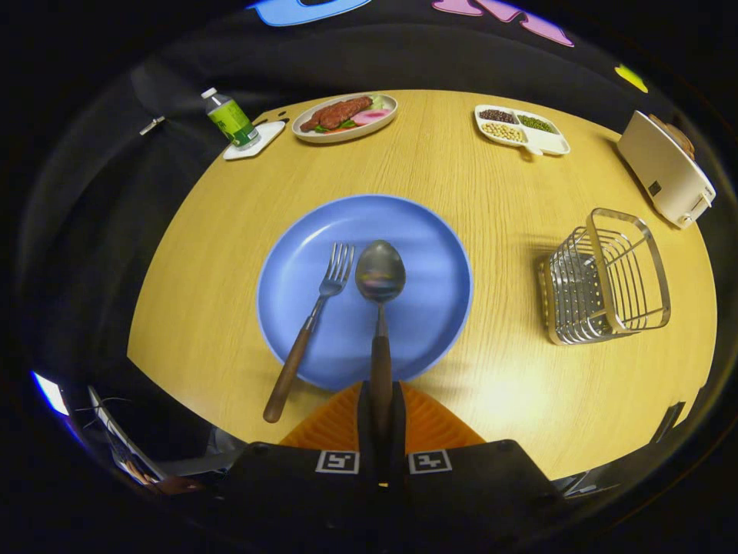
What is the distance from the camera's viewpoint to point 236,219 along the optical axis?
0.341 metres

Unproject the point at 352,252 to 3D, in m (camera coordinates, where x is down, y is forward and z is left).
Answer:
(-0.029, 0.258, 0.017)

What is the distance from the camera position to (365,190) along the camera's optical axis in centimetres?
30.3

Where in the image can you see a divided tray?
[521,128]

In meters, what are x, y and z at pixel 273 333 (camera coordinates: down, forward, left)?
(0.061, 0.226, 0.093)

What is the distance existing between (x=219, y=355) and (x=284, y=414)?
116mm

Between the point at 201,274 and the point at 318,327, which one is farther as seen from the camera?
the point at 201,274

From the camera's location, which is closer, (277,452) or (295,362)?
(277,452)

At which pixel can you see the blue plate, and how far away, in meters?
(294, 261), 0.266 meters

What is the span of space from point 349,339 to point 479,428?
154 millimetres

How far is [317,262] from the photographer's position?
26.1 centimetres

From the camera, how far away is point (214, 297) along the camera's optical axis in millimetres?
292

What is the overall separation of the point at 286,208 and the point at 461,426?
0.335 metres

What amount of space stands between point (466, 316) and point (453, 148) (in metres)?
0.282

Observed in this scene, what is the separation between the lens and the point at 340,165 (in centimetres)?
33.6

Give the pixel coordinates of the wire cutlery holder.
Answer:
(605, 277)

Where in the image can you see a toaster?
(666,169)

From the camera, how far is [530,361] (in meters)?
0.181

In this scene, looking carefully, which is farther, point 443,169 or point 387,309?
point 443,169

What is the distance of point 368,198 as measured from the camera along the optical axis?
259 millimetres

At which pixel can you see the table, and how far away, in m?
(501, 200), 0.255 m

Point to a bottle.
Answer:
(231, 118)

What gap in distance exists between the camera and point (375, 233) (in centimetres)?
26.0
